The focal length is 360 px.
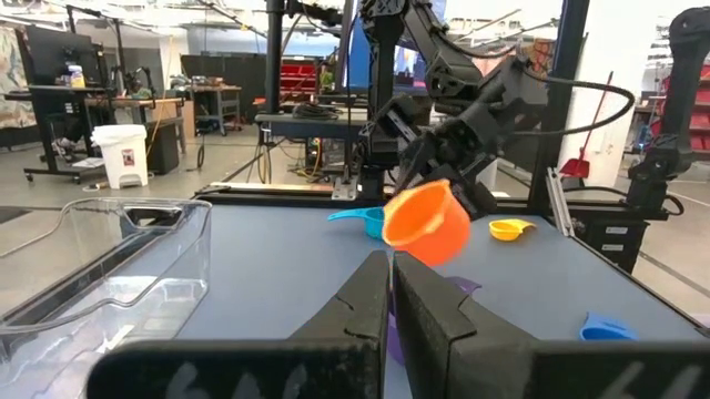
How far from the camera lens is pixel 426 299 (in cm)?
7.4

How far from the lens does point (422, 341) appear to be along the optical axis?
2.91 inches

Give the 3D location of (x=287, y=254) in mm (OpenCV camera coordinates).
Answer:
(-107, 78, 546)

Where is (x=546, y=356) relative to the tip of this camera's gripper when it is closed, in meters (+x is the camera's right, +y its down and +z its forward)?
(0.008, -0.004, -0.074)

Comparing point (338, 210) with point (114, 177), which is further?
point (114, 177)

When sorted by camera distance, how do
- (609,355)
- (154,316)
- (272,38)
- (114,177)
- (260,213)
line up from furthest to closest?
(114,177)
(272,38)
(260,213)
(154,316)
(609,355)

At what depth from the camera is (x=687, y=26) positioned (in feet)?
2.214

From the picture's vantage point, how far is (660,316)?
41.3 cm

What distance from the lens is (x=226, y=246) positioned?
0.565 metres

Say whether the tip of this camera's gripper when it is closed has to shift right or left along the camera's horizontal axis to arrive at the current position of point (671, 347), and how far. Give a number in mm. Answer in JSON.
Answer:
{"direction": "right", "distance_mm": 21}

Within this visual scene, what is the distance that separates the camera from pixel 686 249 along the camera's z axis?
2789 millimetres

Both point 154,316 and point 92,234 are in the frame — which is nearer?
point 154,316

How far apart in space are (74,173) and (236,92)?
2314mm

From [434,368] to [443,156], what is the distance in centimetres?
38.5

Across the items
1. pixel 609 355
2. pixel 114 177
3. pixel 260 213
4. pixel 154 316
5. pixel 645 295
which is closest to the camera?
pixel 609 355

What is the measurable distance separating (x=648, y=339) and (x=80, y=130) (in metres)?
5.371

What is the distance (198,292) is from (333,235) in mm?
254

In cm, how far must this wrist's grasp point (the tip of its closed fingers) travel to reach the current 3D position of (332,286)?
36.4

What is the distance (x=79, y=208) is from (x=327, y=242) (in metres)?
0.342

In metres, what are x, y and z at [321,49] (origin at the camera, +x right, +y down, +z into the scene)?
(-0.416, -1.730, 4.024)

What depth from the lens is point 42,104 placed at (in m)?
3.801

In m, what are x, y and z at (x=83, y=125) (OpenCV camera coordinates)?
(-3.253, -0.920, 4.217)

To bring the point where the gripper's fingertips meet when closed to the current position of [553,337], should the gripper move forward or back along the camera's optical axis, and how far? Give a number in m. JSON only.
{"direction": "forward", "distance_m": 0.269}

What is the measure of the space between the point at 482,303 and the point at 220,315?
30.5 cm

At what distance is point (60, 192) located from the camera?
3.545 metres

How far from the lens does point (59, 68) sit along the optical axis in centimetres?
369.3

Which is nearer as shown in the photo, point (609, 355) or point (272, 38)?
point (609, 355)
